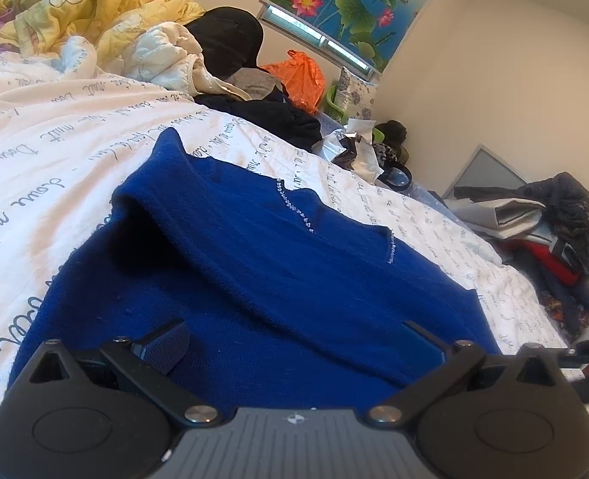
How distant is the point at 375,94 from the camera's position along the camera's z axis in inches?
95.24

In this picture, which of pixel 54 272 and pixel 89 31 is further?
pixel 89 31

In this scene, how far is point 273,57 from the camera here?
1.942 m

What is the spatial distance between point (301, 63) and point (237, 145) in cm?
117.3

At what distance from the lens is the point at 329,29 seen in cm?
193.9

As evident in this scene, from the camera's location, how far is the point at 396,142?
2.647m

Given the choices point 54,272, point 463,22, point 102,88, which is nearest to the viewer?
point 54,272

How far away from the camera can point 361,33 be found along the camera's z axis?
6.696 ft

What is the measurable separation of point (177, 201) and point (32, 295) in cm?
9.9

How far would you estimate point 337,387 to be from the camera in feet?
0.533

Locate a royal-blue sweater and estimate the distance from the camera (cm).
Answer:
(256, 270), 20.1 cm

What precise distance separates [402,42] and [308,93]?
163.6cm

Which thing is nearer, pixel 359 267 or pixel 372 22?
pixel 359 267

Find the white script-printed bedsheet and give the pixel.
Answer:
(32,163)

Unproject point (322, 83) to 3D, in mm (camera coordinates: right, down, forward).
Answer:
(135, -758, 1392)

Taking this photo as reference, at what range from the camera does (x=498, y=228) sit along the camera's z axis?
4.563 ft

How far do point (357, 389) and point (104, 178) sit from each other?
237 mm

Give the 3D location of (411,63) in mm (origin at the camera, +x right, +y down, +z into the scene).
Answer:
(1066, -1619, 2418)

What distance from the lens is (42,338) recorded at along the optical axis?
9.7 centimetres

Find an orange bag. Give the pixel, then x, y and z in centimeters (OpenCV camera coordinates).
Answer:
(302, 75), at (4.0, -77.0, 133.9)
